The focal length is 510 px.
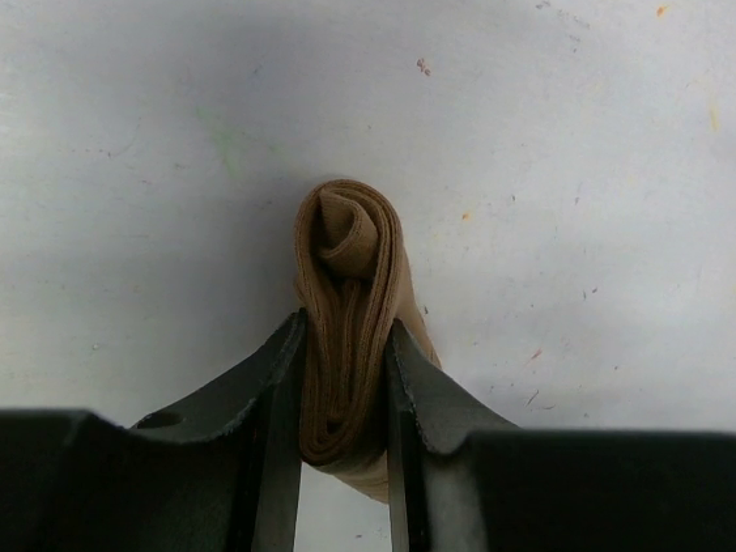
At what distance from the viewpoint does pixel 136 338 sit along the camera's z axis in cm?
14.6

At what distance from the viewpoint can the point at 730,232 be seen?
283 millimetres

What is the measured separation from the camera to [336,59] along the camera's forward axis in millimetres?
140

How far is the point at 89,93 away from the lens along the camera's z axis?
0.116 metres

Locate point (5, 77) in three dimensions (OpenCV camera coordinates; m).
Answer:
(-0.078, -0.042, 0.108)

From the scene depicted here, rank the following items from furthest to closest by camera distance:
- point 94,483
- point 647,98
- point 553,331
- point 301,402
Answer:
1. point 553,331
2. point 647,98
3. point 301,402
4. point 94,483

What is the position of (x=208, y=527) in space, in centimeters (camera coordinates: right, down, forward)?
(-1.9, 3.0, 6.2)

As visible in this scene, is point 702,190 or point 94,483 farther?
point 702,190

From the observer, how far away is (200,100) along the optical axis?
128 millimetres

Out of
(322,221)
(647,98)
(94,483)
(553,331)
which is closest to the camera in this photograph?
(94,483)

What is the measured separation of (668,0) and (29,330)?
240 mm

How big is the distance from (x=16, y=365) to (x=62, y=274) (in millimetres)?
28

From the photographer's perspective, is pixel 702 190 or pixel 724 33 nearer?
pixel 724 33

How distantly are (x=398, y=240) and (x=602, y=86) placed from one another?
0.113m

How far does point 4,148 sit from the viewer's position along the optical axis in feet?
0.370

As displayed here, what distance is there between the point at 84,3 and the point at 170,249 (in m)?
0.061

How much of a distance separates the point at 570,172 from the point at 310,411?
0.141 m

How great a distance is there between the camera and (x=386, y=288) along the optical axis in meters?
0.137

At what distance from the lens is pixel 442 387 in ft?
0.302

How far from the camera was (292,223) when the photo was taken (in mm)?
154

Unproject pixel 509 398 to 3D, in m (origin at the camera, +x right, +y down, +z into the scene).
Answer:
(0.068, 0.059, 0.247)

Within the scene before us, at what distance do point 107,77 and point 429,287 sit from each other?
123 millimetres

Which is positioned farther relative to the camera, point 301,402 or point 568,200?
point 568,200
